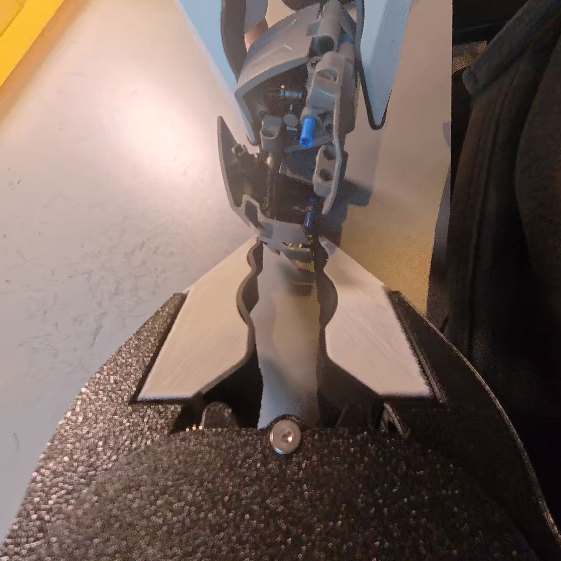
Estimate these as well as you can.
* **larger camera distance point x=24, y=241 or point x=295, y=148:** point x=24, y=241
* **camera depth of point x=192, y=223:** 19 cm
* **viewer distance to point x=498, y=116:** 9 cm
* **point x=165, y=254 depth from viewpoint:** 19 cm
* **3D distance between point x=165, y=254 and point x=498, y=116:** 19 cm
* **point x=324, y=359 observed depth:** 8 cm
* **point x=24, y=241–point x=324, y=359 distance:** 28 cm
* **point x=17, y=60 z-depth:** 31 cm
